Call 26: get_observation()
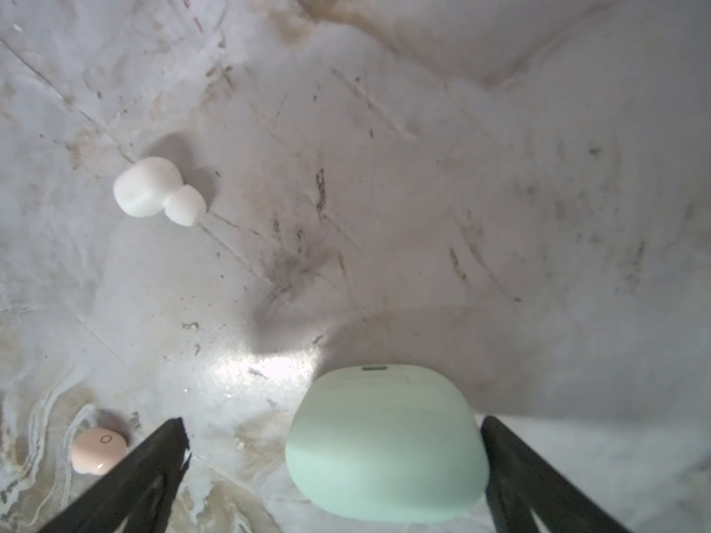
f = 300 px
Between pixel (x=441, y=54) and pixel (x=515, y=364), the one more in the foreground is pixel (x=441, y=54).
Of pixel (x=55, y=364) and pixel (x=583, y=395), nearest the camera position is pixel (x=583, y=395).
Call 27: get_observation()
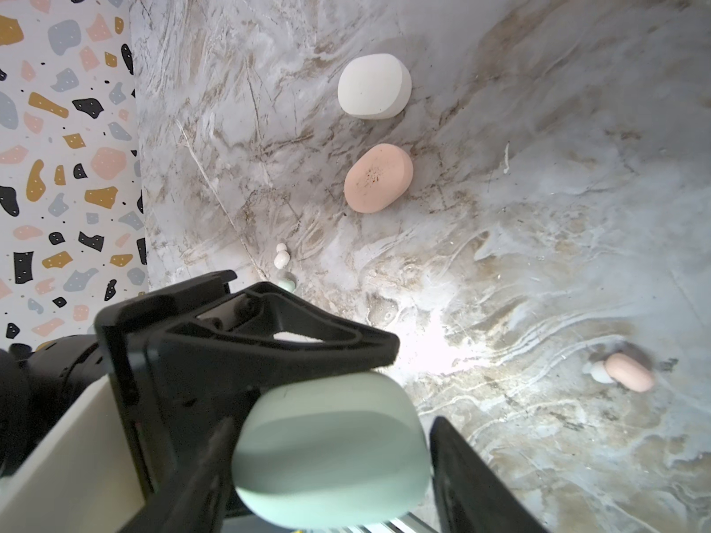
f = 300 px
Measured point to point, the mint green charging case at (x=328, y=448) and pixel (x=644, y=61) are 24 cm apart.
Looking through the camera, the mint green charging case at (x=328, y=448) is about 8 cm away.
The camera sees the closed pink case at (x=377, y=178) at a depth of 24 cm.
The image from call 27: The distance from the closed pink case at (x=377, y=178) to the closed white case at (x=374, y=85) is 7 cm.
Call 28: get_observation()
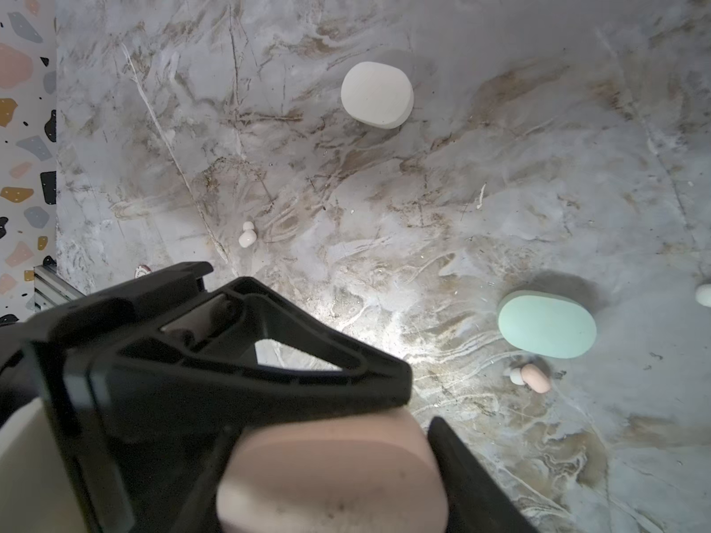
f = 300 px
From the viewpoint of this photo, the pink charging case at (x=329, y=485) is 7 cm away.
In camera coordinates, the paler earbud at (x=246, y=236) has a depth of 32 cm.
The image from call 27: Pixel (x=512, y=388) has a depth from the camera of 23 cm.
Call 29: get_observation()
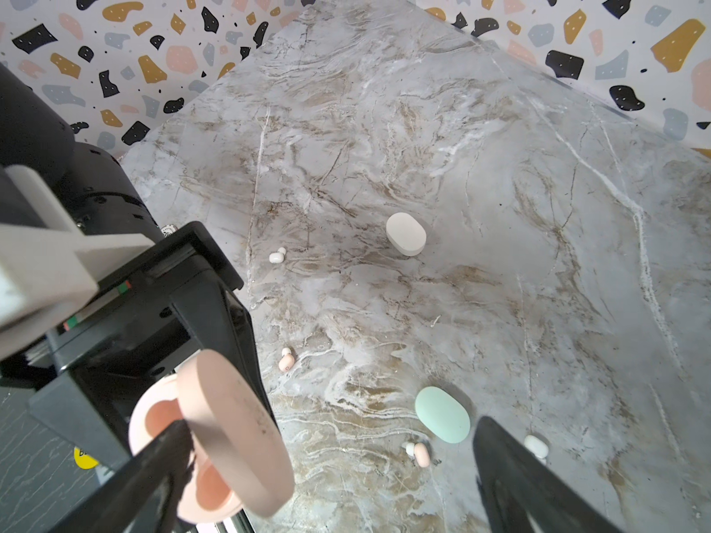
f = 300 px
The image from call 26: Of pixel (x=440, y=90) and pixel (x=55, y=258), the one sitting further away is pixel (x=55, y=258).
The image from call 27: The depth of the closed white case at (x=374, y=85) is 23 cm.
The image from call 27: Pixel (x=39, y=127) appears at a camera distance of 47 cm.
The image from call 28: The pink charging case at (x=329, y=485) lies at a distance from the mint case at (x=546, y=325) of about 21 cm.
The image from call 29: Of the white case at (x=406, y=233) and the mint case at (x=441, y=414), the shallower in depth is the mint case.
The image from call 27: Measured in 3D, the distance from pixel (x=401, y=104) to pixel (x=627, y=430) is 25 cm.
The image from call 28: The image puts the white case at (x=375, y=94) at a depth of 24 cm.
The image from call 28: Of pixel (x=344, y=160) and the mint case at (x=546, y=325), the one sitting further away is pixel (x=344, y=160).
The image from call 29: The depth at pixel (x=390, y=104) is 52 cm.
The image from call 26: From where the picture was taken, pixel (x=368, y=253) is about 10 cm away.
